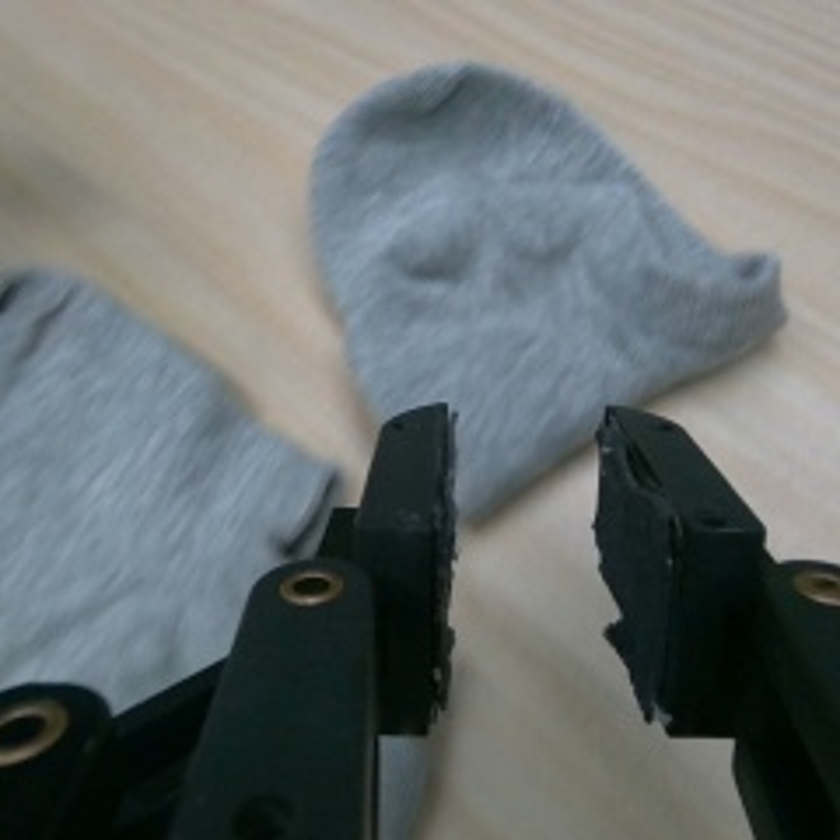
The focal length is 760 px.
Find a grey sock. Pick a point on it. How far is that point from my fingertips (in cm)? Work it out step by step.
Where the fingertips would meet: pixel (520, 463), depth: about 11.2 cm
Grey sock: pixel (537, 299), depth: about 15.9 cm
Ahead = object depth - fingertip depth = 15.9 - 11.2 = 4.7 cm
Right of the fingertips: about 0.7 cm
Down from the fingertips: about -3.2 cm
Distance = sqrt(ahead^2 + right^2 + down^2) = sqrt(4.7^2 + 0.7^2 + (-3.2)^2) = 5.7 cm
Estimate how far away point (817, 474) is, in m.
0.145
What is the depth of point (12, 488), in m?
0.158
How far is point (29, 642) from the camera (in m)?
0.143
